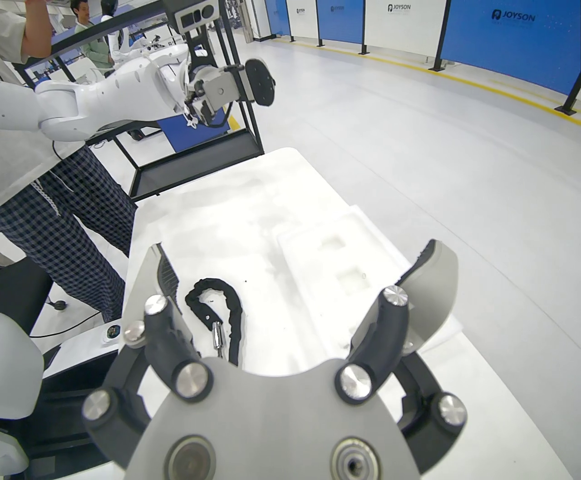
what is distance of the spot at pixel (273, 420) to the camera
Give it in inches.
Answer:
2.0 inches
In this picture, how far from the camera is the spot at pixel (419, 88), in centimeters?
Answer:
224.6 centimeters
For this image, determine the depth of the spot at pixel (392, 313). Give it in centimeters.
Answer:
7.2 centimeters
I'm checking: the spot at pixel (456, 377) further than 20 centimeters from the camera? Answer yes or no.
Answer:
yes
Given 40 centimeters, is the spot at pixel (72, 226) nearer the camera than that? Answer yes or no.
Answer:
no
